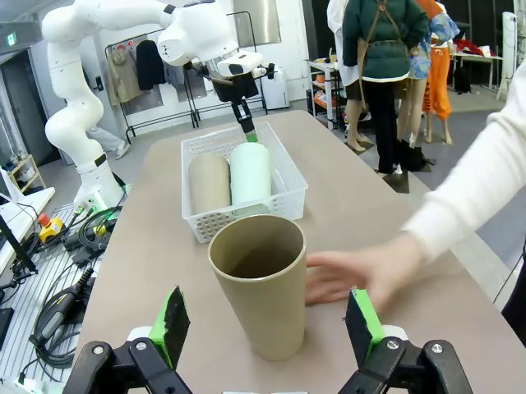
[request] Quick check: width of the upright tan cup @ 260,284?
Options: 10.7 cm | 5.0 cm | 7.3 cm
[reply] 7.3 cm
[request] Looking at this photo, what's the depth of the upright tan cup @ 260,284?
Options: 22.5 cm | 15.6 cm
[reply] 22.5 cm
